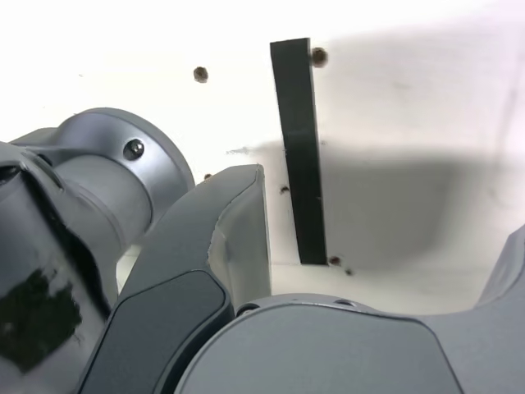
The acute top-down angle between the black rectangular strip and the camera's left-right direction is 80 deg.
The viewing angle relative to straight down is 35 deg.
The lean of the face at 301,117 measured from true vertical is 90 deg.
